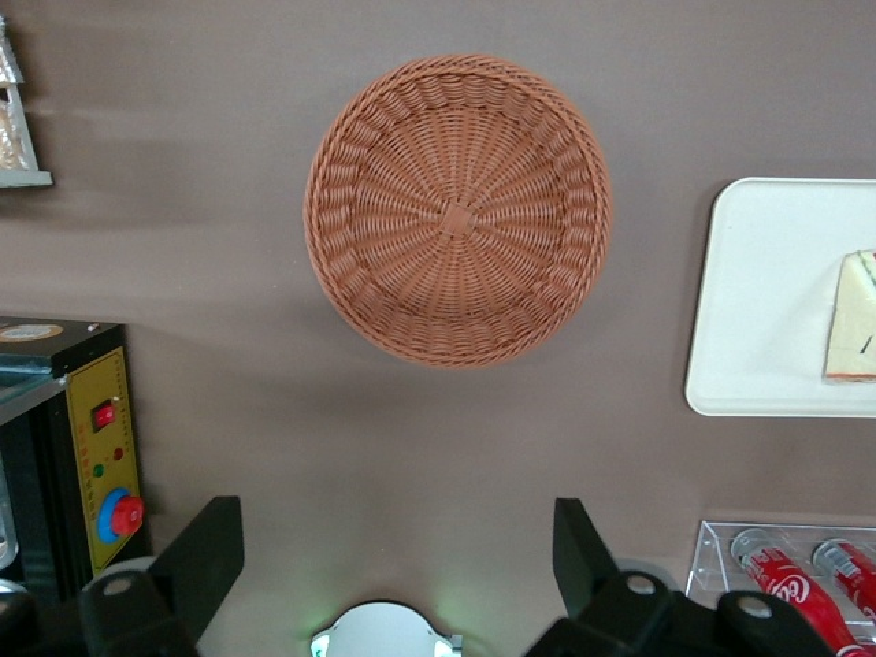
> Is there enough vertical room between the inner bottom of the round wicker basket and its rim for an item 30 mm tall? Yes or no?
Yes.
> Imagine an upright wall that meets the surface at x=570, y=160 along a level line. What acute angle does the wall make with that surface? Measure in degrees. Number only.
31
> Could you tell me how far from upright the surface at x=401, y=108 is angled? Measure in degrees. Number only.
34
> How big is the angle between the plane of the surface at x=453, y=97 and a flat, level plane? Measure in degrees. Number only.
57
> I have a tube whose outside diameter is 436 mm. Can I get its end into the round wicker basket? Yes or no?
No.
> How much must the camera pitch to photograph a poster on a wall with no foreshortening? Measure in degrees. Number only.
74
